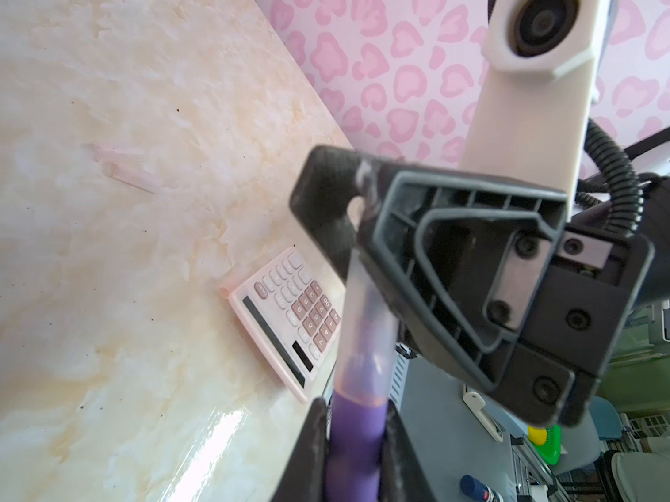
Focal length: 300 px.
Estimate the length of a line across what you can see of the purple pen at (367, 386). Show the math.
Physical span ≈ 1.5 cm
Opposite edges: (333, 382), (390, 389)
Span in the image = √((390 - 333)² + (389 - 382)²) = 57 px
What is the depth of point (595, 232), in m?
0.10
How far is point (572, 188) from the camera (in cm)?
10.4
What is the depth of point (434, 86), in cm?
62.3
